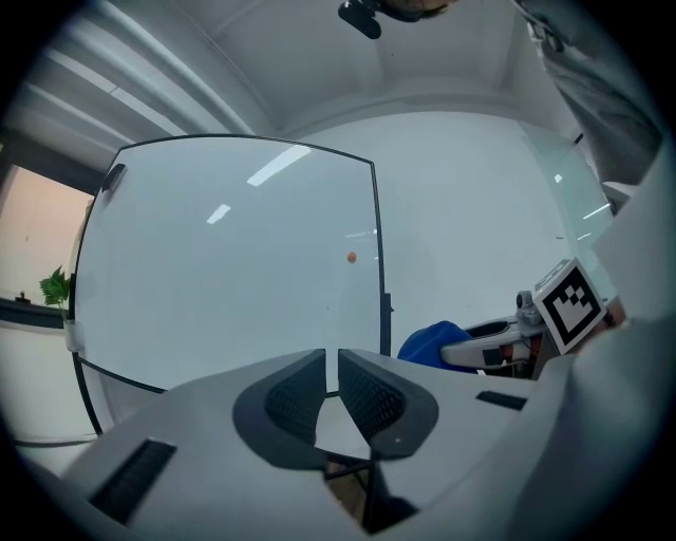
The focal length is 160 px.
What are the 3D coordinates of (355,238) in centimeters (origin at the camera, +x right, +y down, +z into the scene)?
(6.0, -10.8, 52.5)

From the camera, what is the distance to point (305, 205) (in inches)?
18.97

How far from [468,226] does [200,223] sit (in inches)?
43.17

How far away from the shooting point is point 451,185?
718 millimetres

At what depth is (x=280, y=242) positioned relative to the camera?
43.8 centimetres

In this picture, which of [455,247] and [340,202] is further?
[455,247]

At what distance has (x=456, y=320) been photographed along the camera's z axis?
1.968 ft

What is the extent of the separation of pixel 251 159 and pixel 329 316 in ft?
1.906

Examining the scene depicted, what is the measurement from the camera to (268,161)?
460 millimetres

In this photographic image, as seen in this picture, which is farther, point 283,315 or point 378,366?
point 283,315

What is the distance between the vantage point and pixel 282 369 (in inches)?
2.91

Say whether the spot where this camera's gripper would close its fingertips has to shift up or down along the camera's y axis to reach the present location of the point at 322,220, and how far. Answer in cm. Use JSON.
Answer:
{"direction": "up", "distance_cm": 21.3}

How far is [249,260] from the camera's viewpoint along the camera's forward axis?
40.3 cm

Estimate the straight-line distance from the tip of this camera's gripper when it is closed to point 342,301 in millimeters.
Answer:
368

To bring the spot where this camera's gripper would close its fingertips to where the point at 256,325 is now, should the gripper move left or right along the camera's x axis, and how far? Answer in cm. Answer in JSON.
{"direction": "left", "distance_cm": 22.3}

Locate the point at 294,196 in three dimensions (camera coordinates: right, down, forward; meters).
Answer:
(-0.139, -0.238, 0.474)

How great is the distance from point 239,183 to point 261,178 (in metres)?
0.073

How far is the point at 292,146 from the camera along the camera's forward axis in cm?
50.0

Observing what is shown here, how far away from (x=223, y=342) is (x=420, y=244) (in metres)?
0.862

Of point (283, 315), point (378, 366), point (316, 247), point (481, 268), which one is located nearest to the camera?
point (378, 366)

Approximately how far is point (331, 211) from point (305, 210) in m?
0.085

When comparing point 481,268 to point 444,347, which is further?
point 481,268

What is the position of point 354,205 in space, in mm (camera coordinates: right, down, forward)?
(61, -233, 547)

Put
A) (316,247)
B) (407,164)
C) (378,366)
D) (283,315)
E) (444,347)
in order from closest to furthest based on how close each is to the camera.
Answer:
(378,366) → (444,347) → (283,315) → (316,247) → (407,164)

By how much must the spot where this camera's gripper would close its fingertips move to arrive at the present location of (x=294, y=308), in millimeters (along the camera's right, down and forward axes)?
(-127, 51, 315)

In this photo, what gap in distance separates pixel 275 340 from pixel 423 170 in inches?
43.53

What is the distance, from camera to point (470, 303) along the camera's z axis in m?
0.595
